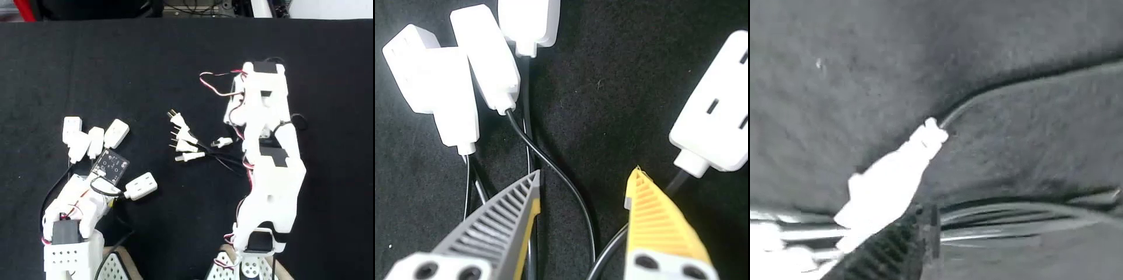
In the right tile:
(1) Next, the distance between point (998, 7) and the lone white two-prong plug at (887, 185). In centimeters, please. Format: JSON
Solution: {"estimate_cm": 7.2}
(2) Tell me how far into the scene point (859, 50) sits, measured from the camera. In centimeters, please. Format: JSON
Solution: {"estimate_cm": 11.7}
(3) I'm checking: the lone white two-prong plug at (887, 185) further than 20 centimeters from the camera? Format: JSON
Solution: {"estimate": false}
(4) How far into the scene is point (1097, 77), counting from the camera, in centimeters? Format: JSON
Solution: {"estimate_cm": 12.2}
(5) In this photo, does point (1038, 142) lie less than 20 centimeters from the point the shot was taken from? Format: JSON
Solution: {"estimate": true}
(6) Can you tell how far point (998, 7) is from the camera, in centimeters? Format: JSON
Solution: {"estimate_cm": 10.9}
